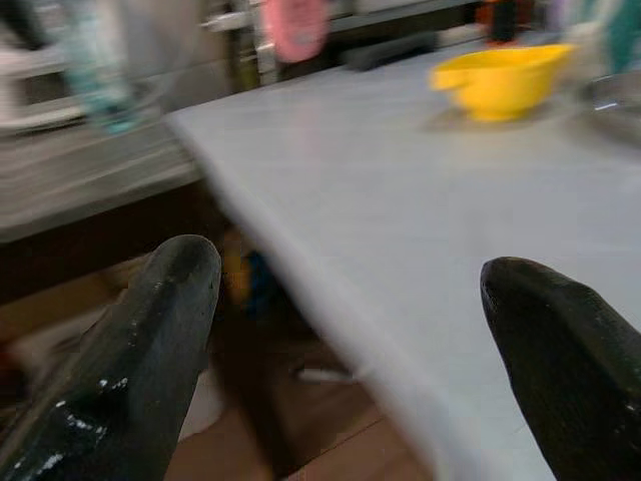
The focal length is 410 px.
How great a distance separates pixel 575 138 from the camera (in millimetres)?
358

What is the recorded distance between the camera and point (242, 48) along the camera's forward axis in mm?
845

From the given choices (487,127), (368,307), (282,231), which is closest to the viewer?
(368,307)

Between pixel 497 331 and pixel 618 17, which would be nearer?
pixel 497 331

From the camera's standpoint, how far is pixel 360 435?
902 millimetres

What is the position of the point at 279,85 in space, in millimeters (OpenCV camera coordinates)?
(-78, -291, 772)

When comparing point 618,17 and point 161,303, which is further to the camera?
point 618,17

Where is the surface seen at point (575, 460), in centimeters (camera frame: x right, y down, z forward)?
(4.2, 3.7, 6.7)

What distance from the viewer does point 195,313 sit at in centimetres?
8.4

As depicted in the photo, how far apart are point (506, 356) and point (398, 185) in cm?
25.7

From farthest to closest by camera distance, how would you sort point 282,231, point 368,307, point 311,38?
point 311,38, point 282,231, point 368,307

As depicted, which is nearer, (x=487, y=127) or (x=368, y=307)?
(x=368, y=307)

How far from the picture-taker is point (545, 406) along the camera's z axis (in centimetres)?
7.4

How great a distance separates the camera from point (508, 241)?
248 mm

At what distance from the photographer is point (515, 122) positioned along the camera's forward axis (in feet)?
1.345

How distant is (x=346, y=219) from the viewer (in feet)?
0.989

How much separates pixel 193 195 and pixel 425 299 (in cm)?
32.9

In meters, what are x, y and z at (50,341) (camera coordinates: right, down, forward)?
(-0.609, 0.232, 0.909)

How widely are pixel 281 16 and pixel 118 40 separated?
0.334 m

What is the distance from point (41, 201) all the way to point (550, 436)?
0.514m

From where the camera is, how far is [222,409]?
3.254 feet

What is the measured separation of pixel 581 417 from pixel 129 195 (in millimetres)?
451

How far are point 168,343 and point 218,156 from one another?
432 millimetres
